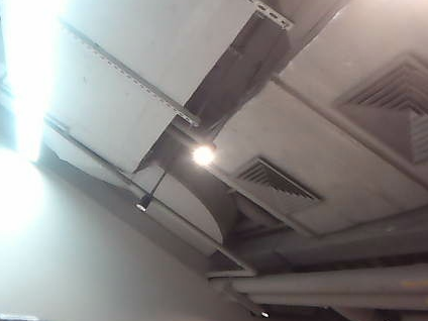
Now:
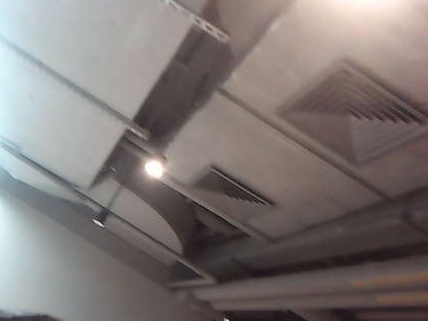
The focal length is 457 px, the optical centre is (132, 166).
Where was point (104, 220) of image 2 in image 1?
[147, 205]
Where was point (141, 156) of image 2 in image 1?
[188, 144]
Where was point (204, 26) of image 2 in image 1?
[268, 13]
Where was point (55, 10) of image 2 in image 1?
out of view
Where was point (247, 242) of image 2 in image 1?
[290, 236]
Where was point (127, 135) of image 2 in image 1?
[176, 122]
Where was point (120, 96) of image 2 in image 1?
[173, 81]
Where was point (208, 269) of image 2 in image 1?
[249, 260]
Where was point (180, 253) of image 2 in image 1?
[220, 243]
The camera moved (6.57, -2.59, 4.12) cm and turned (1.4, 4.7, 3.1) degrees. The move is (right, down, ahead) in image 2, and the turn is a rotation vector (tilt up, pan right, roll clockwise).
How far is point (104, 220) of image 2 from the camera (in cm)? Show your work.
Same point in image 1: (147, 205)
Lens distortion: small
Without the rotation = (147, 205) rotated by (-1.4, -4.7, -3.1) degrees = (112, 216)
Parallax in x = 112 - 104 = 8 px, too small to triangulate
Depth ~ 413.5 cm
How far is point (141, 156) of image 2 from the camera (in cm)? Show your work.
Same point in image 1: (188, 144)
Lens distortion: small
Without the rotation = (188, 144) rotated by (-1.4, -4.7, -3.1) degrees = (149, 153)
Parallax in x = 149 - 141 = 8 px, too small to triangulate
Depth ~ 382.2 cm
